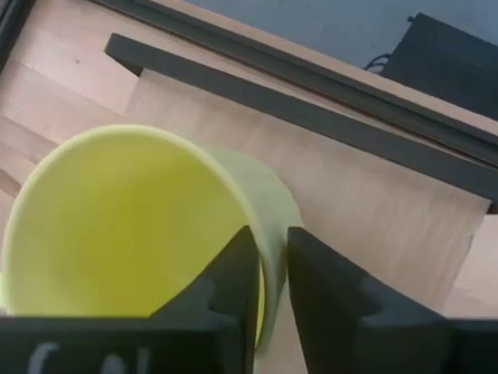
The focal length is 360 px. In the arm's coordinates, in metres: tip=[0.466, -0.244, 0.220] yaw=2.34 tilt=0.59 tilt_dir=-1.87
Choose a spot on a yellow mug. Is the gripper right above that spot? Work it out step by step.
Yellow mug: pixel (136, 201)
Where the gripper would land: (329, 245)
Offset right in the picture ≈ -0.058 m
Offset up in the picture ≈ 0.017 m
Picture right, in the arm's axes = (cos(yaw), sin(yaw)) = (cos(2.34), sin(2.34)) = (-0.696, 0.718)
Picture up, in the arm's axes = (-sin(yaw), cos(yaw)) = (-0.718, -0.696)
Move = offset right × picture right + offset up × picture up = -0.058 × (-0.696, 0.718) + 0.017 × (-0.718, -0.696) = (0.028, -0.053) m
Target = tip + move = (0.466, -0.244) + (0.028, -0.053) = (0.494, -0.297) m
Distance to move = √(0.028² + (-0.053)²) = 0.060 m
Lined up (within 0.02 m)? 0.060 ≥ 0.02, so no
